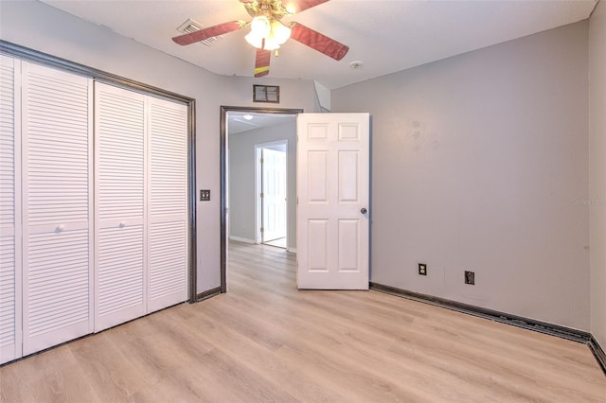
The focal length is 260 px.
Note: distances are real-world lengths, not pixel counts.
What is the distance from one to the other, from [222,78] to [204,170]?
992mm

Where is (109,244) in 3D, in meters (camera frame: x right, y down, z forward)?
(-1.52, 0.34, 2.04)

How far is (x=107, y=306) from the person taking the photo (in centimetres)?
204

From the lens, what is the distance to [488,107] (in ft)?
7.44

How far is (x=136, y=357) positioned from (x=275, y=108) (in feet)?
8.14

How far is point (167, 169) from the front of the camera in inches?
94.0

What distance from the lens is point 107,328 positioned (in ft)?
6.68

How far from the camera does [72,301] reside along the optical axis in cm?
186

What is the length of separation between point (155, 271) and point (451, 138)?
2978 millimetres

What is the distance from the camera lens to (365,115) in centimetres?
281

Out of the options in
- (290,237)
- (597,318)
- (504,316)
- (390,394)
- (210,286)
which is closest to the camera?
(390,394)

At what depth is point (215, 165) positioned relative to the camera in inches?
107

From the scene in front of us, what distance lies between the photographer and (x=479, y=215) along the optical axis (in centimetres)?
232

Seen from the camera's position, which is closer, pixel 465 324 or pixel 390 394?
pixel 390 394

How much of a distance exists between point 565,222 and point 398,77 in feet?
6.32

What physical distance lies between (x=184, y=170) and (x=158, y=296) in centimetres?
118

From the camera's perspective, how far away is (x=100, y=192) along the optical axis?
1.98 meters

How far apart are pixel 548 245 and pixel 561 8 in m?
1.69

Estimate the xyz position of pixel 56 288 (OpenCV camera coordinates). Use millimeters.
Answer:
(-1694, 595, 1788)

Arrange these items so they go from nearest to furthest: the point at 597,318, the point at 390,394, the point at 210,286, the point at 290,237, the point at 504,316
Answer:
the point at 390,394, the point at 597,318, the point at 504,316, the point at 210,286, the point at 290,237

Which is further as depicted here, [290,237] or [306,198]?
[290,237]

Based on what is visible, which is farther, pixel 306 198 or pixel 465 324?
pixel 306 198

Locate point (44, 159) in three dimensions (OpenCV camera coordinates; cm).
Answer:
(-171, -28, 172)
